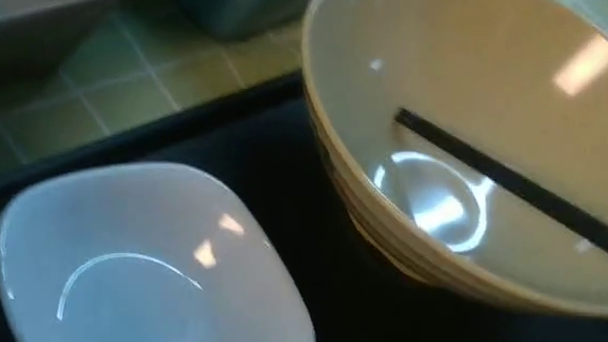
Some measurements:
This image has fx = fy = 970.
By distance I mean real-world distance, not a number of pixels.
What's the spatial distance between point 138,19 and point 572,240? approximately 10.2 in
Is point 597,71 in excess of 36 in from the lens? nope
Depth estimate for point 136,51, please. approximately 20.5 in
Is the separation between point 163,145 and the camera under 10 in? nope
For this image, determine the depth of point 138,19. approximately 21.1 in
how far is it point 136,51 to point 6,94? approximately 3.3 in
